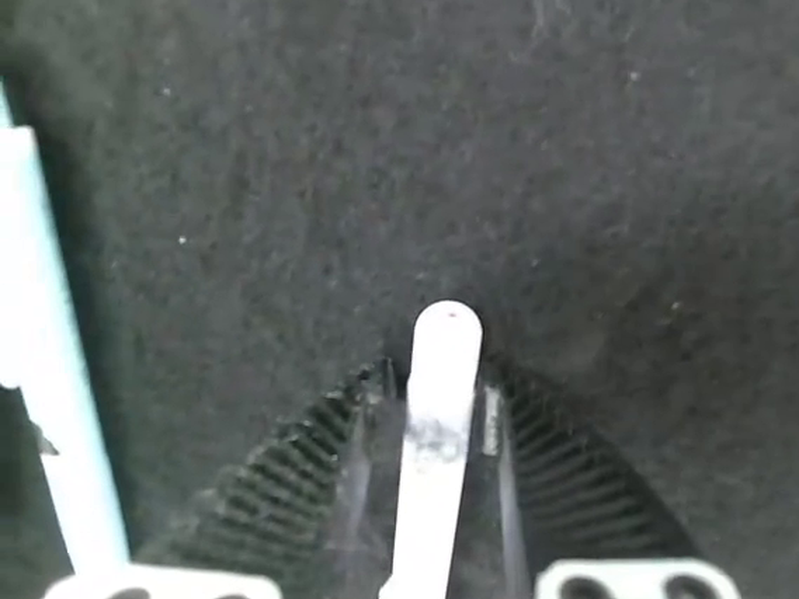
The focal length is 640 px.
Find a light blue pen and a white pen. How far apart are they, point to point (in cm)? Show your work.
Light blue pen: pixel (42, 350), depth ~ 11.6 cm
White pen: pixel (438, 392), depth ~ 11.6 cm
Gap across the image ~ 7.2 cm
Depth gap = 11.6 - 11.6 = 0.0 cm
Distance = sqrt(gap across the image**2 + depth gap**2) = sqrt(7.2**2 + 0.0**2) = 7.2 cm
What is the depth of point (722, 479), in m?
0.121
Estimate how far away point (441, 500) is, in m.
0.128
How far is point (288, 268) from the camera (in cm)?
10.6
